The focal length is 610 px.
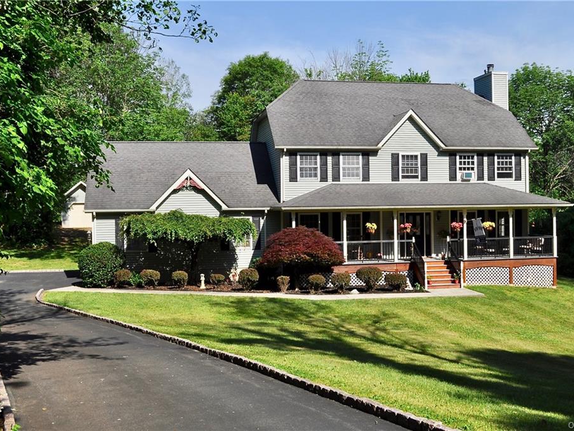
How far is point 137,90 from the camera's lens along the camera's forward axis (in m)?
44.2

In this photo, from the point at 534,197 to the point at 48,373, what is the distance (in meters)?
25.0

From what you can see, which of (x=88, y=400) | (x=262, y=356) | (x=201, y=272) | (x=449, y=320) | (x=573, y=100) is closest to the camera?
(x=88, y=400)

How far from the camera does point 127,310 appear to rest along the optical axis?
21.2 m

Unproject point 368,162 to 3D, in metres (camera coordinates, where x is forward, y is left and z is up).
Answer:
(30.23, -4.06, 2.66)

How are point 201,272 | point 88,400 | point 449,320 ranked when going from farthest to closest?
point 201,272
point 449,320
point 88,400

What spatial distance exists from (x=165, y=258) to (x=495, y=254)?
51.7 ft

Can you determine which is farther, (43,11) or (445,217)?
(445,217)

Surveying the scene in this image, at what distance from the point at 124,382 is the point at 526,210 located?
25.5m

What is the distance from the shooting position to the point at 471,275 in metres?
28.5

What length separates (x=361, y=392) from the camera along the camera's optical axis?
9954 millimetres

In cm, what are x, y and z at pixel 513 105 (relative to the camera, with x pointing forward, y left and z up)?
(5754, -2149, 1047)

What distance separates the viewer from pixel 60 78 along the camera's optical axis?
41296 mm

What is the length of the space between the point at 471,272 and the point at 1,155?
984 inches

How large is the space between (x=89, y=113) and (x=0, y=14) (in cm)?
238

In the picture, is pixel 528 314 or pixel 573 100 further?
pixel 573 100

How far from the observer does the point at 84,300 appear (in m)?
23.0

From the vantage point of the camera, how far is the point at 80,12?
1293 cm

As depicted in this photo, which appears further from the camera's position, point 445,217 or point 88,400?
point 445,217

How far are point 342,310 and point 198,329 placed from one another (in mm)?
6769

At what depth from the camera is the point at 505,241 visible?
30.5m

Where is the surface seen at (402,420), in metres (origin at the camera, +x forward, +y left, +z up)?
(8.49, -1.62, -2.87)

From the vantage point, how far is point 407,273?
2816 cm
